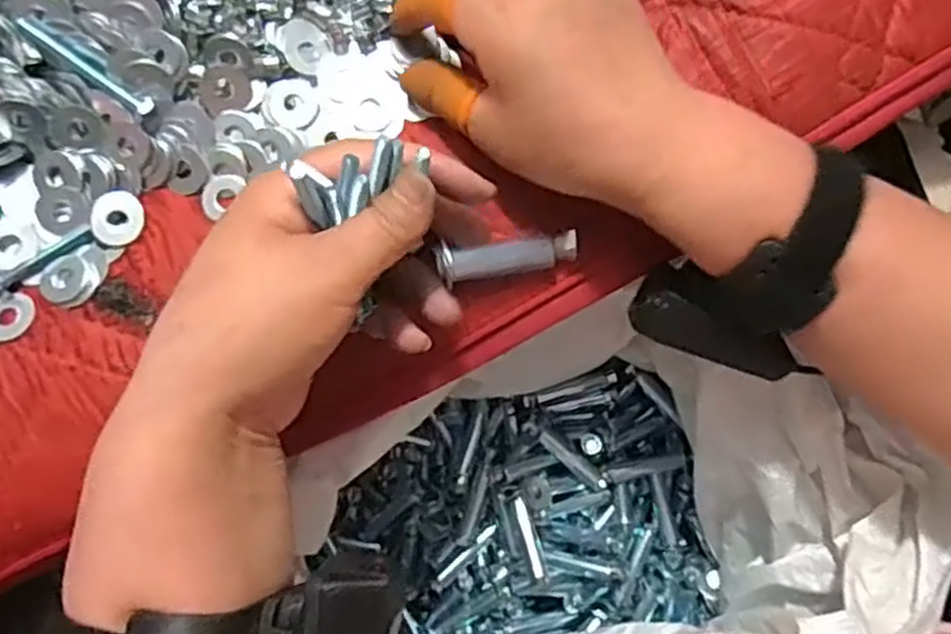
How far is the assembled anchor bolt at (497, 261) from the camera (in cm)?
33.3
